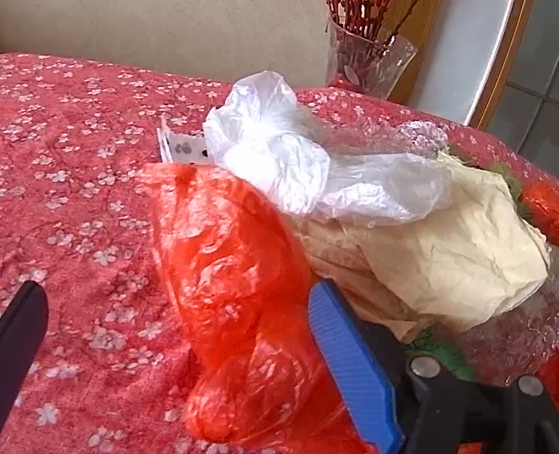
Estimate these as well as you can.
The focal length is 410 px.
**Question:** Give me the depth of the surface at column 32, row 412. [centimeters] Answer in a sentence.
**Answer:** I'd estimate 12.6 centimeters.

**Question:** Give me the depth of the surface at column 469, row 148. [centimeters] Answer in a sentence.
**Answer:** I'd estimate 37.4 centimeters.

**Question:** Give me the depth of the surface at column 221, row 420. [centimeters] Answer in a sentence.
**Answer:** I'd estimate 11.2 centimeters.

